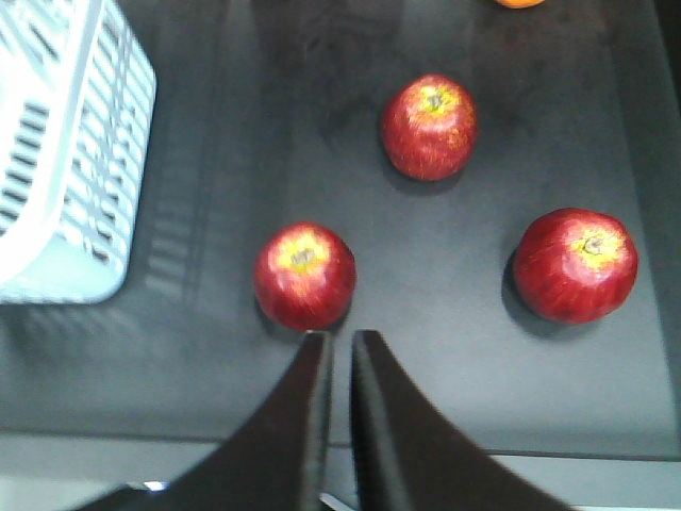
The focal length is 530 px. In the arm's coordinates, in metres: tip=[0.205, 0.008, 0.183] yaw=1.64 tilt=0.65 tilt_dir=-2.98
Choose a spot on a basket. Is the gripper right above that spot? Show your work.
Basket: at (77, 80)
Spot straight below the gripper: (340, 374)
Offset right in the picture ~ -0.176 m
Offset up in the picture ~ 0.185 m
Picture right, in the arm's axes = (cos(yaw), sin(yaw)) = (cos(1.64), sin(1.64)) = (-0.069, 0.998)
Picture up, in the arm's axes = (-sin(yaw), cos(yaw)) = (-0.998, -0.069)
Move = offset right * picture right + offset up * picture up = -0.176 * (-0.069, 0.998) + 0.185 * (-0.998, -0.069) = (-0.172, -0.188) m
Goal = tip + move = (0.205, 0.008) + (-0.172, -0.188) = (0.033, -0.180) m
Length of the move = sqrt((-0.172)**2 + (-0.188)**2) = 0.255 m
Lined up (within 0.02 m)? 0.255 >= 0.02, so no
